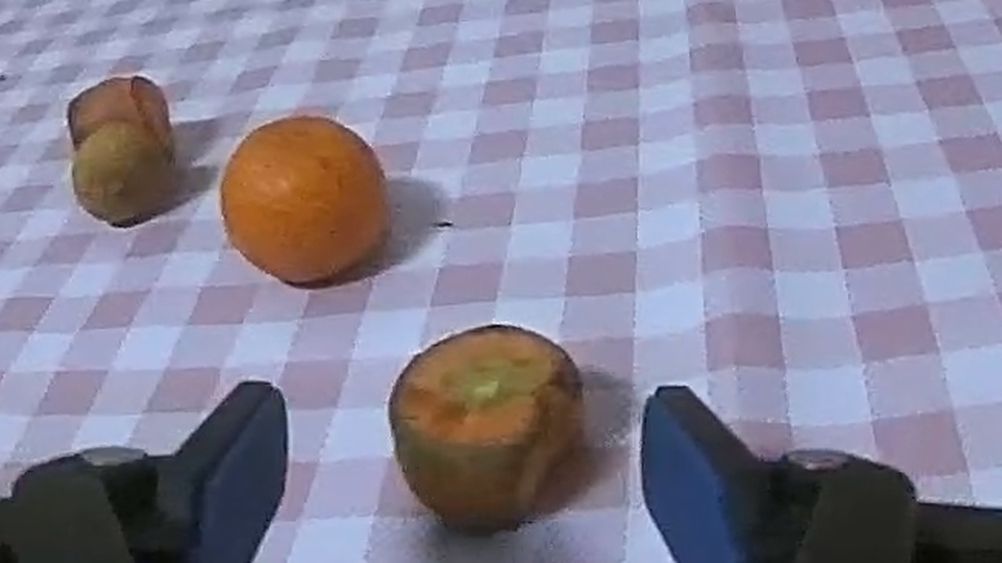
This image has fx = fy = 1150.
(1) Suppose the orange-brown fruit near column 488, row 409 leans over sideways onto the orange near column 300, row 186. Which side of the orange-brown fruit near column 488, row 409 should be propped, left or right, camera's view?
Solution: Left
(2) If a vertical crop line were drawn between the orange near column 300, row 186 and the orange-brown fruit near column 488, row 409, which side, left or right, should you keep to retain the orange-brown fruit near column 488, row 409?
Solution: Right
